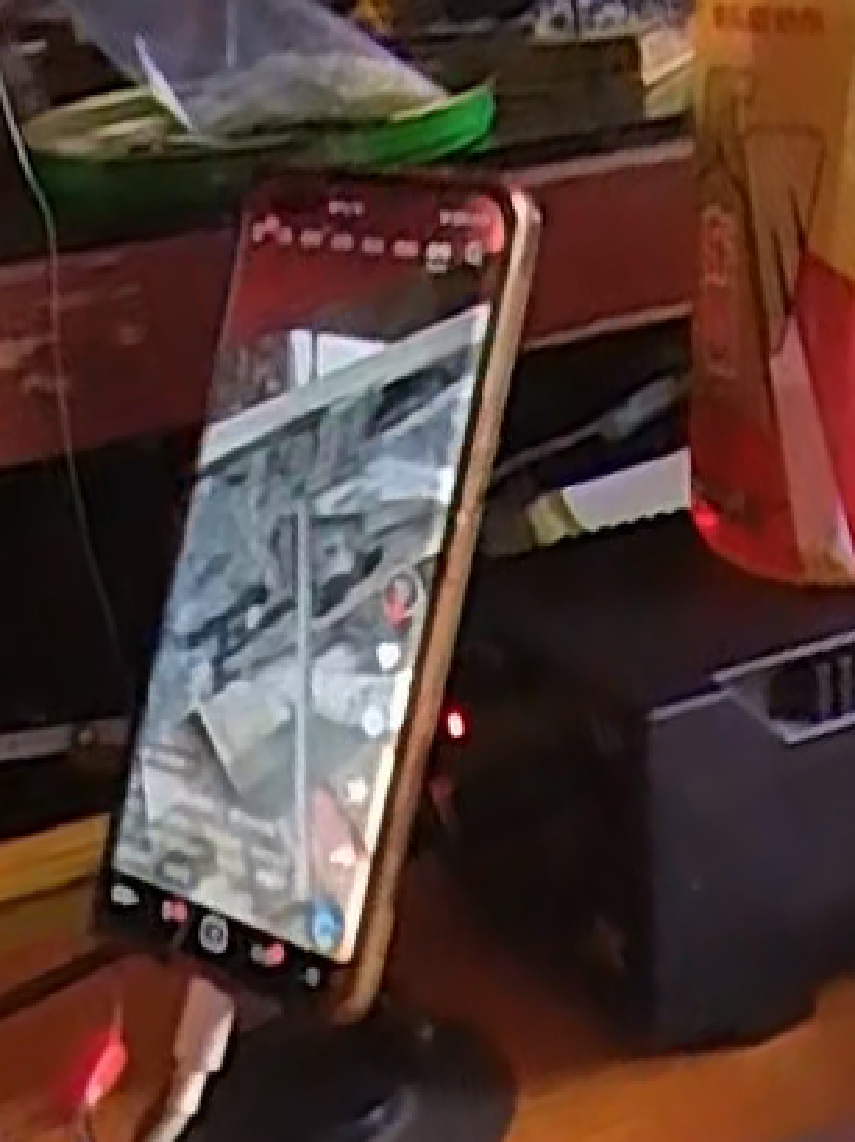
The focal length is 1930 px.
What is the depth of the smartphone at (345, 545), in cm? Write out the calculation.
Edge pixels: (406, 170), (229, 979)
Actual span across the line of sight ≈ 16.8 cm
Apparent span = √((406 - 229)² + (979 - 170)²) = 828 px
Depth = focal length × actual span / apparent span = 1930 × 16.8 / 828 = 39.2 cm
